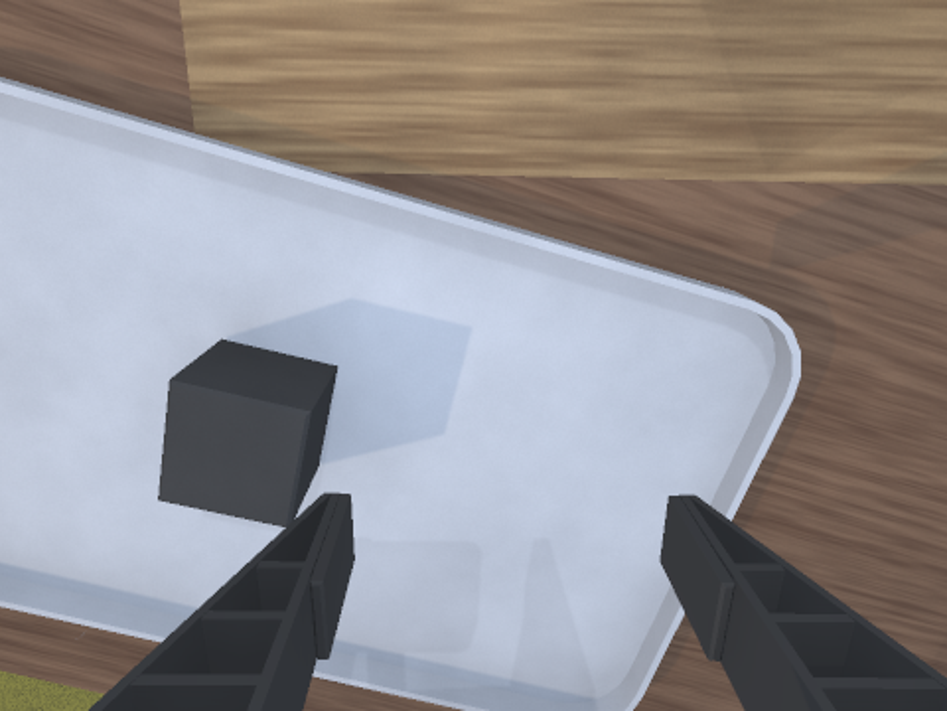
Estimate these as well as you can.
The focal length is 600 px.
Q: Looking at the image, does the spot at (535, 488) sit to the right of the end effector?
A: yes
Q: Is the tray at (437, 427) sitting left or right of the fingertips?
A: left
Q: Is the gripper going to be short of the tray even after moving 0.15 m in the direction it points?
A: no
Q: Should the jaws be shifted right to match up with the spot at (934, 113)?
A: yes
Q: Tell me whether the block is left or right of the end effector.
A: left
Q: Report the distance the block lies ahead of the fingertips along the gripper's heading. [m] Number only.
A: 0.060
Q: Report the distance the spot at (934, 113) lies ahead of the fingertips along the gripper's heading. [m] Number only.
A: 0.102
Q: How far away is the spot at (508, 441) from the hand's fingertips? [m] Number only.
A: 0.107
